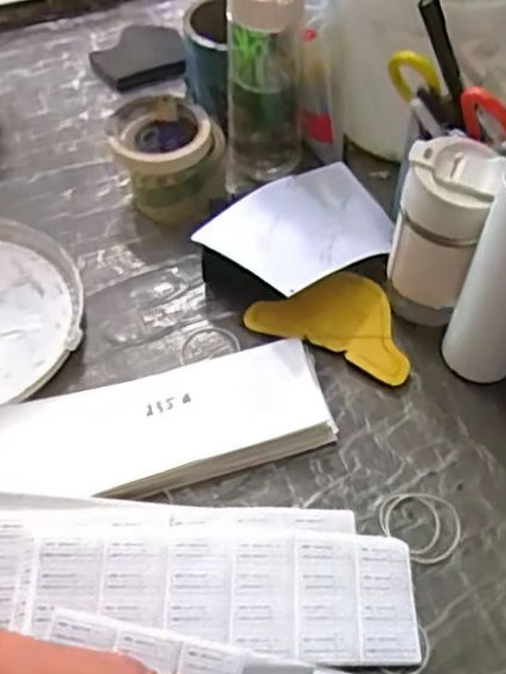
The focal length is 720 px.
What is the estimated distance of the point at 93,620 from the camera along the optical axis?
472 millimetres

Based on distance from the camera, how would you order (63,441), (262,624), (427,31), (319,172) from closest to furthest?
(262,624)
(63,441)
(427,31)
(319,172)

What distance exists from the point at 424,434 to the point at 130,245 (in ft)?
1.060

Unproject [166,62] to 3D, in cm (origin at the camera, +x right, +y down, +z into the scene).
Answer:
(-9.5, -30.6, 81.9)

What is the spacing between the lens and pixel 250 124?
75.9 cm

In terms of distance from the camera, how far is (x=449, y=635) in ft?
1.563

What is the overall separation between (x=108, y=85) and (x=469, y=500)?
0.592 m

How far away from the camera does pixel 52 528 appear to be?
50.2 centimetres

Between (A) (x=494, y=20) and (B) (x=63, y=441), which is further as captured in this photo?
(A) (x=494, y=20)

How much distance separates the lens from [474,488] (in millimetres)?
540

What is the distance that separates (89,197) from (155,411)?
0.263 meters

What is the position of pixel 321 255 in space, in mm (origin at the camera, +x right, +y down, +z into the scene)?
(58, -69, 603)

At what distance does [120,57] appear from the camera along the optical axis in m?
0.841

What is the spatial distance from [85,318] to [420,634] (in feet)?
1.222

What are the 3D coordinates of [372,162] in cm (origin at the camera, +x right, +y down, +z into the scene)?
(12.7, -18.4, 75.3)

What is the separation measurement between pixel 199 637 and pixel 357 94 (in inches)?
20.24

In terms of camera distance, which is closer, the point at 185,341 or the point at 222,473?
the point at 222,473

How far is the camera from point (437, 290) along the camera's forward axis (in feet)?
1.946

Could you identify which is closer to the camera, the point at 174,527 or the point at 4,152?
the point at 174,527

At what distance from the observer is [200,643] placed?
465 millimetres

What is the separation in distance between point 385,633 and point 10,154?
58.5 cm

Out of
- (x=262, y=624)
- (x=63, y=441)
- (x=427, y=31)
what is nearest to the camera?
(x=262, y=624)

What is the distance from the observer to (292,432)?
54.3cm
